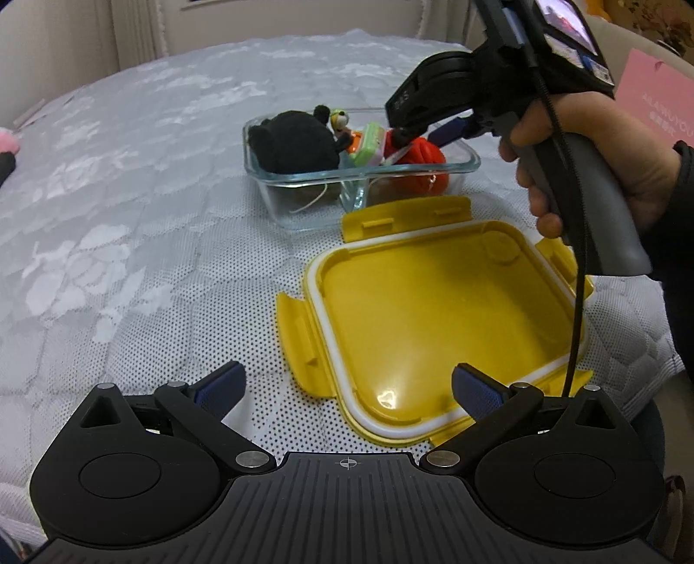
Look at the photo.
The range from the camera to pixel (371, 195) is 24.9 cm.
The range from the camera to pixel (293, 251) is 23.9 cm.
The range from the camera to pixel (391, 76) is 57.1 cm.
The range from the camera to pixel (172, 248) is 23.5 cm.
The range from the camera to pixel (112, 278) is 21.3 cm.
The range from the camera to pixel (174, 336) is 18.6 cm.
